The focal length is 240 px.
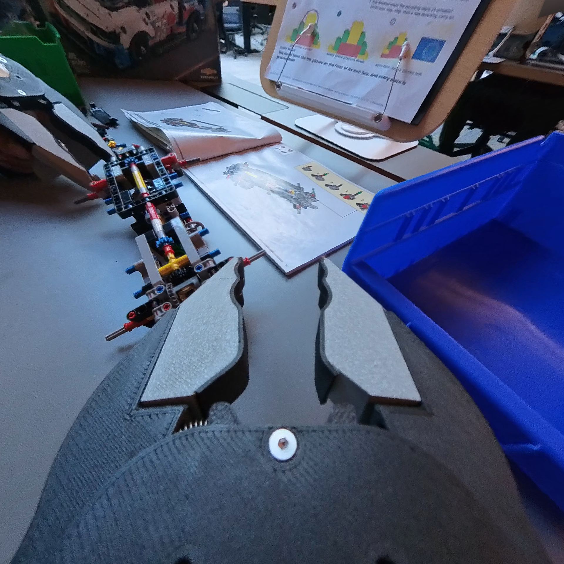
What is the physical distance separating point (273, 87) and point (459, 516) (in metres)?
0.557

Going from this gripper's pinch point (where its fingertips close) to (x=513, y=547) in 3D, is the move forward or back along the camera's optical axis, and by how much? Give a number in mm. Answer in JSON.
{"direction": "back", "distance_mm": 112}

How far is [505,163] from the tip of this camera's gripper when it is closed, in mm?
249

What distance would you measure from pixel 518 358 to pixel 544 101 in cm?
162.4

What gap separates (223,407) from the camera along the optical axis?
60mm

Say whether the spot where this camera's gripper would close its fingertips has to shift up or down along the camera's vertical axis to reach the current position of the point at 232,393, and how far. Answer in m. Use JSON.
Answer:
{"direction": "down", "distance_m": 0.048}

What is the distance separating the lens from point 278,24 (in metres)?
0.406

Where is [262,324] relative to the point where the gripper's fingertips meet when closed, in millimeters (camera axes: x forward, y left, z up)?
(49, 16, -50)

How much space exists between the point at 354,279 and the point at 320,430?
14.3 centimetres

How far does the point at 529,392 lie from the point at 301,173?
0.347 metres

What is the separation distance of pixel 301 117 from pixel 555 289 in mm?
526

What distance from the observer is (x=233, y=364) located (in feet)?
0.231

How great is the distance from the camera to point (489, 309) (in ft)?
0.735

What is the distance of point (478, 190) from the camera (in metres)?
0.229

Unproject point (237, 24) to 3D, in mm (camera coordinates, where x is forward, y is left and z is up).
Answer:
(3949, 738, 4297)

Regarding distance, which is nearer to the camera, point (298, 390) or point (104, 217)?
point (298, 390)

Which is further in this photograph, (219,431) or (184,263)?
(184,263)

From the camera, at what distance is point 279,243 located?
26.2 centimetres

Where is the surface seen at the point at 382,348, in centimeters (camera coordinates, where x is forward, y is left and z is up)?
(7.7, -3.3, -2.2)

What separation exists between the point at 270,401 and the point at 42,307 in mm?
205

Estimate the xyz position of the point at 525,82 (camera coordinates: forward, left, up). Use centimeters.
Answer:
(109.4, -112.8, 92.3)

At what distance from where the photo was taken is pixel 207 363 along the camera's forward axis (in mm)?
71

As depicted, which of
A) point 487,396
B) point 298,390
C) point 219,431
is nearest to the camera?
point 219,431

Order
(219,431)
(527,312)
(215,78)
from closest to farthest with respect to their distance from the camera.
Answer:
(219,431) → (527,312) → (215,78)

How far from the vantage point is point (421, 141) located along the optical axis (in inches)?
63.63

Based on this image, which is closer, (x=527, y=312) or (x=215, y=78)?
(x=527, y=312)

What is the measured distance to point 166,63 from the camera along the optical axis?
2.085 ft
